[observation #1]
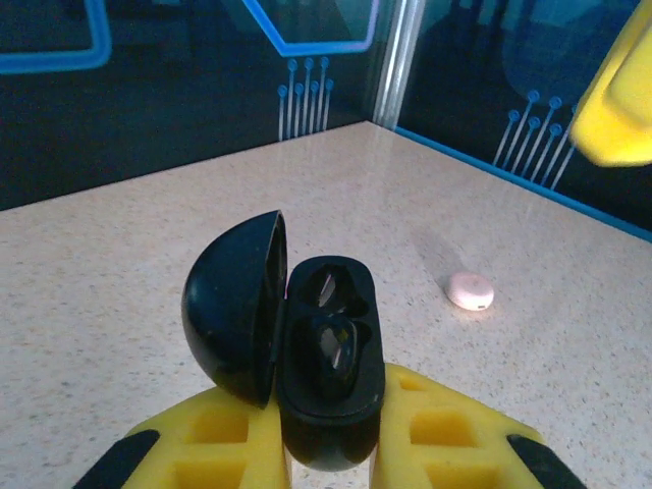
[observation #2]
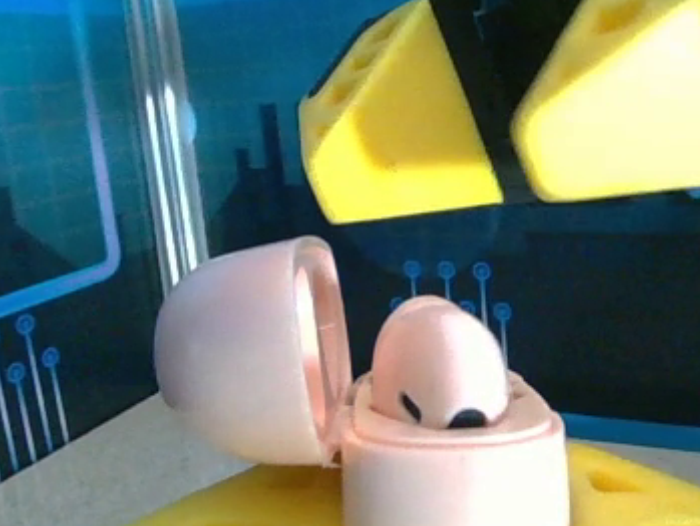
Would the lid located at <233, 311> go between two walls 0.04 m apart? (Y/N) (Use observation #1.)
Y
